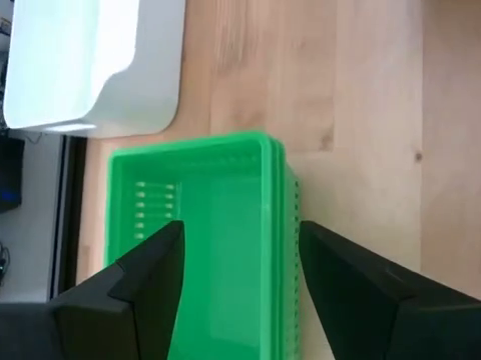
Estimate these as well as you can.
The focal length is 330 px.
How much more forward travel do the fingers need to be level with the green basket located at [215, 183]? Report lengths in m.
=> About 0.129 m.
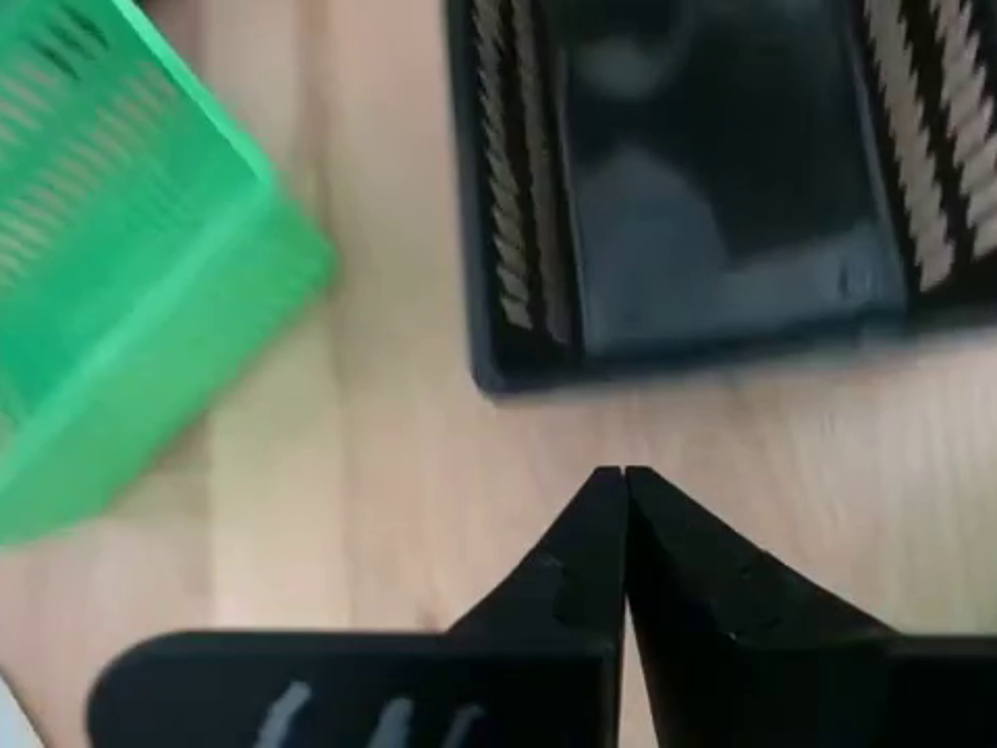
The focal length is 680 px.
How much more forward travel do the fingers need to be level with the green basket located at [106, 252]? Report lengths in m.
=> About 0.127 m.
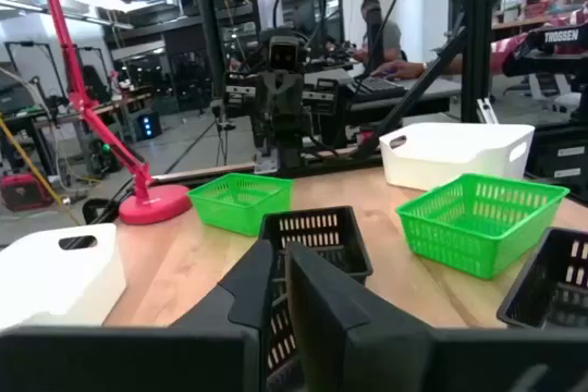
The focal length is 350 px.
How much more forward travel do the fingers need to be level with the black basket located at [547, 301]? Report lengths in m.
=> About 0.163 m.
